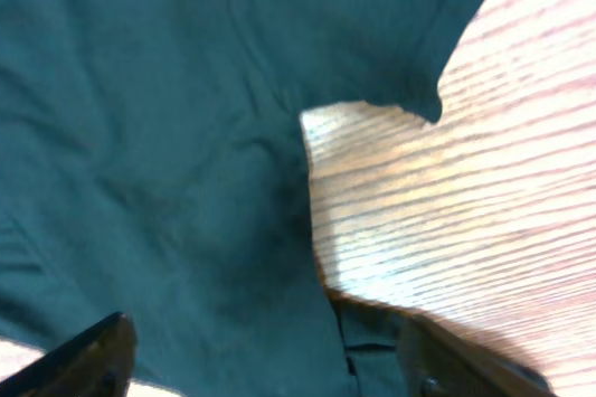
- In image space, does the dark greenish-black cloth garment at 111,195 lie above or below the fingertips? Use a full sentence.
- In the image, the dark greenish-black cloth garment at 111,195 is above the fingertips.
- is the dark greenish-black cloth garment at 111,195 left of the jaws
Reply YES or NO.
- YES.
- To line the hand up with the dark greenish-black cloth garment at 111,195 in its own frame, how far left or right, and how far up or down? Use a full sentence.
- The alignment correction needed for the dark greenish-black cloth garment at 111,195 in the tool frame is 9.8 cm left and 2.1 cm down.
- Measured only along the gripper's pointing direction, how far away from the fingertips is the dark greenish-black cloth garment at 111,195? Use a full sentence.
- Depth-wise, along the approach, the dark greenish-black cloth garment at 111,195 lies in front of the fingers by 13.6 cm.
